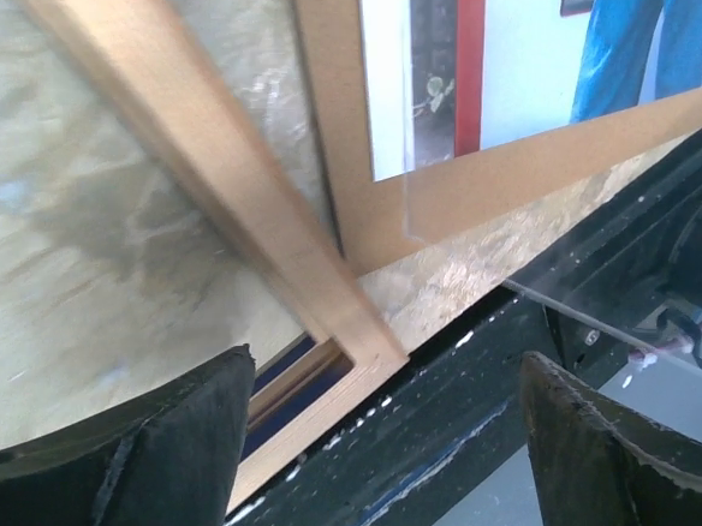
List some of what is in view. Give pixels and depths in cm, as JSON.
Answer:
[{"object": "brown board", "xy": [570, 162], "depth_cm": 19.0}]

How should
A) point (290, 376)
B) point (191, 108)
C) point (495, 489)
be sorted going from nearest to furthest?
point (191, 108), point (290, 376), point (495, 489)

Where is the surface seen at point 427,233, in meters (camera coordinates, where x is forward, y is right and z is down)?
(0.175, 0.026, -0.010)

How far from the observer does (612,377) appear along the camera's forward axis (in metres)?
0.31

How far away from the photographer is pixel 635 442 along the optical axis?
0.08 meters

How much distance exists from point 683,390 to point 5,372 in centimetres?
43.6

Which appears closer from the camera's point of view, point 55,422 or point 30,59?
point 30,59

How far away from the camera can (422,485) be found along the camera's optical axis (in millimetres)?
253

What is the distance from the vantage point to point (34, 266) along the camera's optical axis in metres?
0.12

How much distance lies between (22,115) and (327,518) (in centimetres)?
19.5

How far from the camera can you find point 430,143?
155 mm

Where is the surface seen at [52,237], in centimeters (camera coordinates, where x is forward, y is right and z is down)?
(12.4, -6.6, -0.6)

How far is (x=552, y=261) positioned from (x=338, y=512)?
0.15 meters

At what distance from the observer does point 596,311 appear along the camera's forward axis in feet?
0.83

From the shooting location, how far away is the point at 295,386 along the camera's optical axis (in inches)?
7.10

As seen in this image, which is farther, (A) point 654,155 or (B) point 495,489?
(B) point 495,489

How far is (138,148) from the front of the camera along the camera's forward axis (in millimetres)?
123

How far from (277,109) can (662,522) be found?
11.7 centimetres
